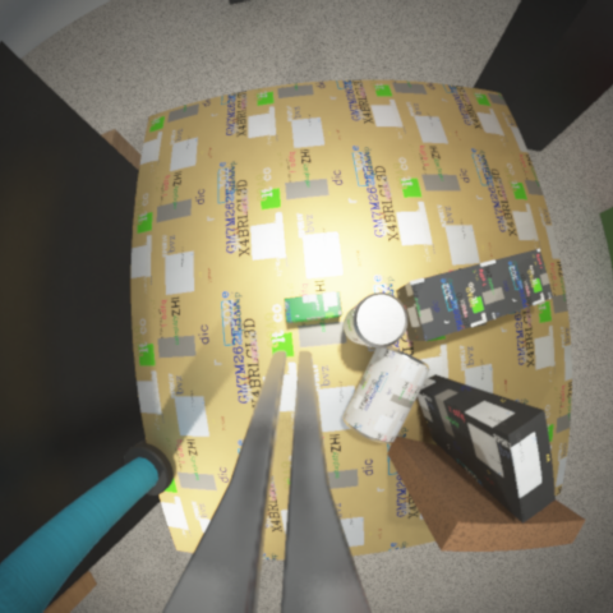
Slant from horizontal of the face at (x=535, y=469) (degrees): 0
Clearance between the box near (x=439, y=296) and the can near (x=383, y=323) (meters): 0.03
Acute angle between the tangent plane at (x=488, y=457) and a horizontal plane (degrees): 90
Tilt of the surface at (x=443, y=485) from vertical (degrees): 0
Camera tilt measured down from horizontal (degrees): 84
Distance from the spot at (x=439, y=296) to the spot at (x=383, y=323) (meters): 0.11
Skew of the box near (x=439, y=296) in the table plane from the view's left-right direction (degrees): 14
